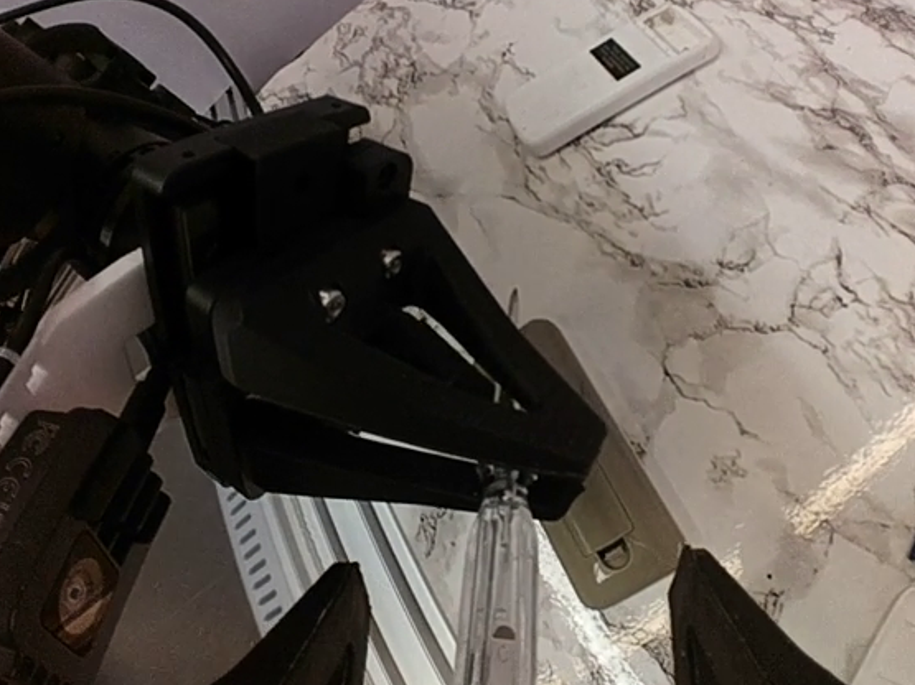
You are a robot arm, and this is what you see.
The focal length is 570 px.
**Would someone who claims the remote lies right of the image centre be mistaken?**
no

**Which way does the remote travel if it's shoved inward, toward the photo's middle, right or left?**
left

